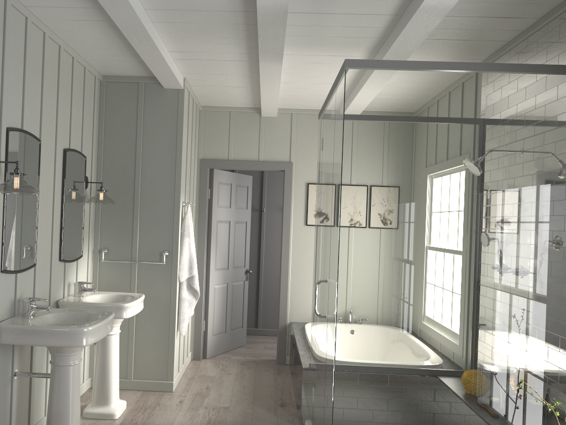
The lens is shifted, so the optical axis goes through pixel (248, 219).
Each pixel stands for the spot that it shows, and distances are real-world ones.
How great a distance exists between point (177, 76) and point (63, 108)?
3.11ft

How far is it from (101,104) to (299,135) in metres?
2.11

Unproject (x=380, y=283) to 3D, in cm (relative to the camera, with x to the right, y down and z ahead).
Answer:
(65, 31, 244)

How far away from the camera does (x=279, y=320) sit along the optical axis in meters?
5.30

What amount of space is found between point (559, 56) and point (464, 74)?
696mm

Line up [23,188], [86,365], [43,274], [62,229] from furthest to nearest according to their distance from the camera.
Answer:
1. [86,365]
2. [62,229]
3. [43,274]
4. [23,188]

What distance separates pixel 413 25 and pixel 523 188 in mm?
1104

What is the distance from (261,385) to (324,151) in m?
2.45

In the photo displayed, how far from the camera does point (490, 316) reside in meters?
2.42

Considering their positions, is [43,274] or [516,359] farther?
[43,274]

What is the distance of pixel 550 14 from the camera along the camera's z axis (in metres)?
2.74

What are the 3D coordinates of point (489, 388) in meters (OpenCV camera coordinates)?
(1.19, 0.83, 2.41)

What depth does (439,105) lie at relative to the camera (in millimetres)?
2428

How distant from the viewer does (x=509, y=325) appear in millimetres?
2410

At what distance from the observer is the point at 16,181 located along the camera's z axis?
266 centimetres

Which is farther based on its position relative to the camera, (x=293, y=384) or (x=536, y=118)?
(x=293, y=384)

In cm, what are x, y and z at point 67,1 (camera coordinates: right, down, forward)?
(-106, -128, 287)

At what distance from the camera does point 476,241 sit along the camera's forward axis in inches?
95.2

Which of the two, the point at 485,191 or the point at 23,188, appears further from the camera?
the point at 23,188

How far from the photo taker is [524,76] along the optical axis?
2415mm

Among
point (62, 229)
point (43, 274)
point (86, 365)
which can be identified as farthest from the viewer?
point (86, 365)

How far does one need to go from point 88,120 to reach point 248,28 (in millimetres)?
1691

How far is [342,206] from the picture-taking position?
2.44 m
